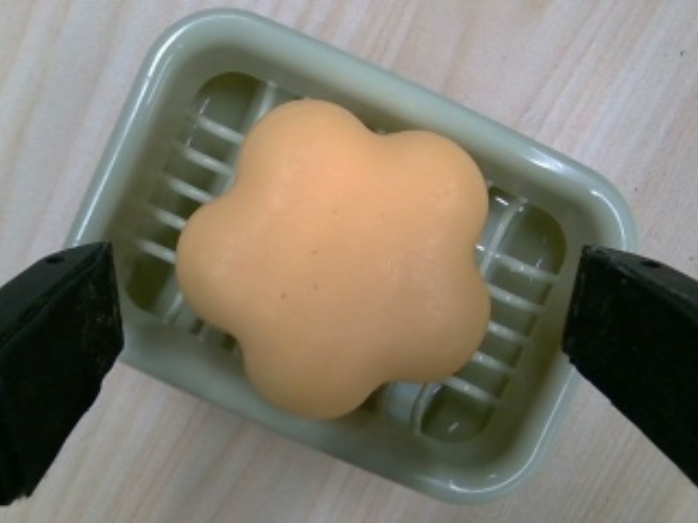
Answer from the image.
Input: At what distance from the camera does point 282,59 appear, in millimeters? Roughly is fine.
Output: 111mm, roughly.
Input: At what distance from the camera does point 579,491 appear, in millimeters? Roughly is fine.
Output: 148mm, roughly.
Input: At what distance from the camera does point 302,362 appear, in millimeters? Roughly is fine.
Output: 93mm, roughly.
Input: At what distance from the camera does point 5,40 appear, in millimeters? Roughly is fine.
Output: 129mm, roughly.
